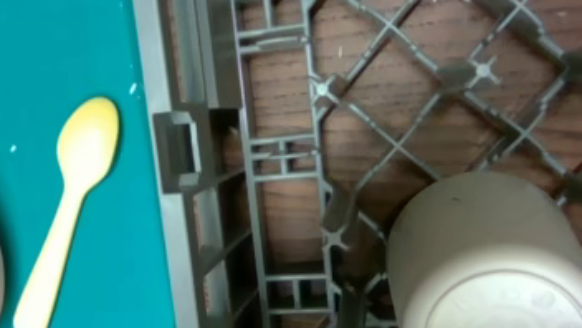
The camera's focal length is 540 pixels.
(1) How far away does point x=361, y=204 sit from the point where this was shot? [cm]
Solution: approximately 27.6cm
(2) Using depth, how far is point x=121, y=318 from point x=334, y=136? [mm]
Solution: approximately 166mm
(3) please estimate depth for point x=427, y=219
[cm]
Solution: approximately 20.3cm
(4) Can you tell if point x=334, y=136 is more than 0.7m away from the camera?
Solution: no
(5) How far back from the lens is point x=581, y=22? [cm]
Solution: approximately 25.2cm
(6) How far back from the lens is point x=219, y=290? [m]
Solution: approximately 0.223m
